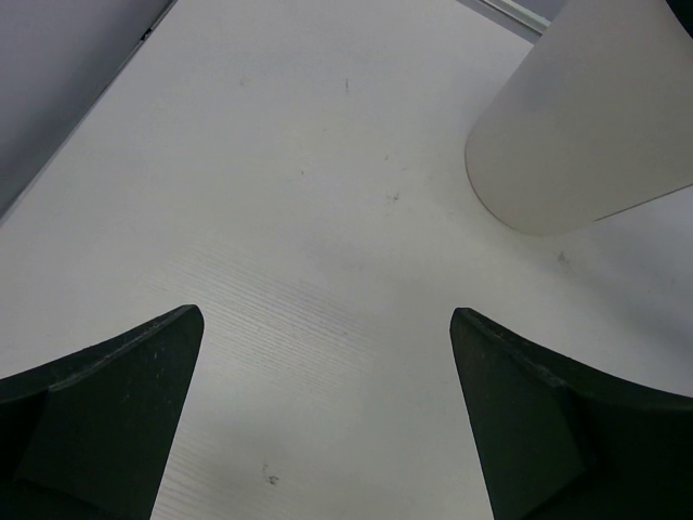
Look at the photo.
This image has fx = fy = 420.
With the surface at x=615, y=98 set to zero depth, the surface at x=682, y=389 sits at 16.8 cm.
Seen from the camera, the surface at x=251, y=189 lies at a depth of 38.6 cm.
Out of the surface at x=498, y=205 and the surface at x=554, y=126, the one further from the camera is the surface at x=498, y=205.
Between the surface at x=509, y=301 and the surface at x=510, y=111, the one lying at greater depth is the surface at x=509, y=301.
Between the surface at x=498, y=205 and the surface at x=509, y=301, the distance is 9.4 cm.
The 3D distance between the surface at x=510, y=111 and the surface at x=554, y=126 comes to 5.4 cm.
